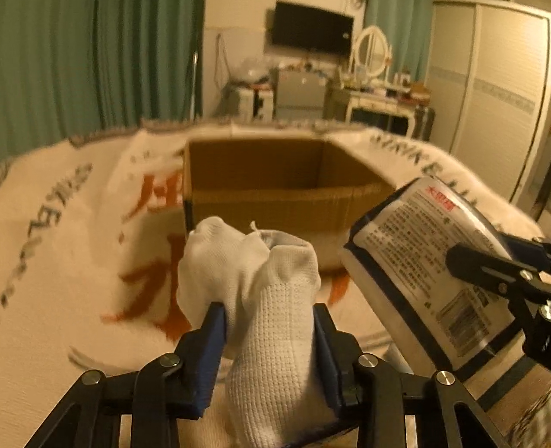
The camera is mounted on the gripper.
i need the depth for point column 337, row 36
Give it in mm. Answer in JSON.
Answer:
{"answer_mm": 1871}
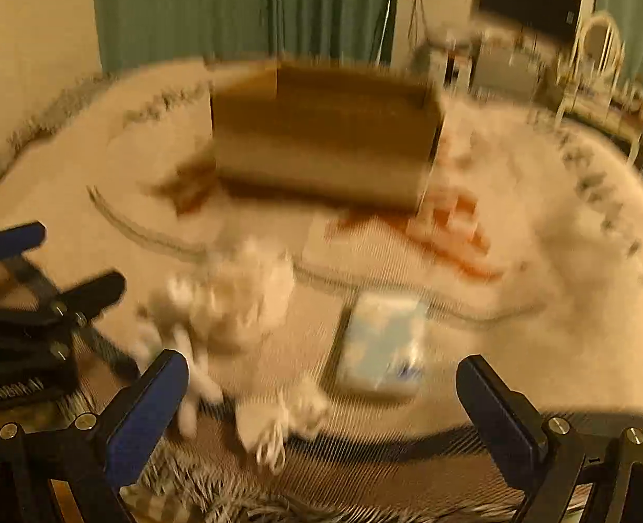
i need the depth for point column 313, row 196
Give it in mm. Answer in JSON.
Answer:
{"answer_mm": 315}
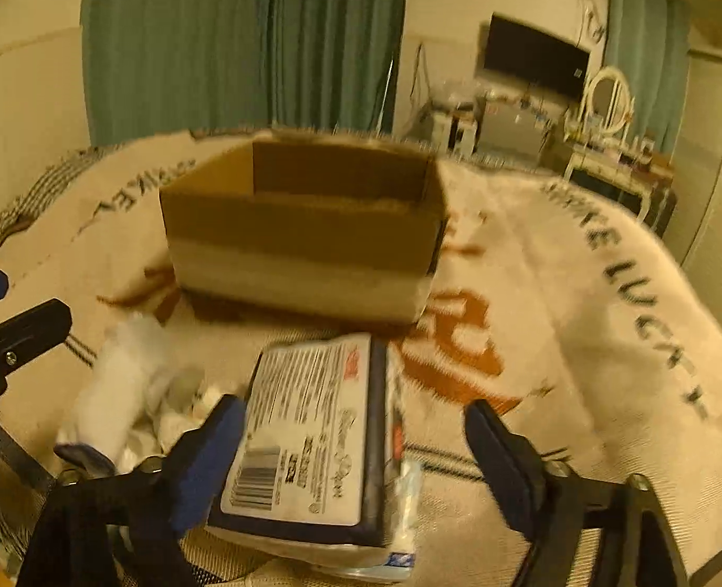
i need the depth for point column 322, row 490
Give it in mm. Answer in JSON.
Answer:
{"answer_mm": 108}
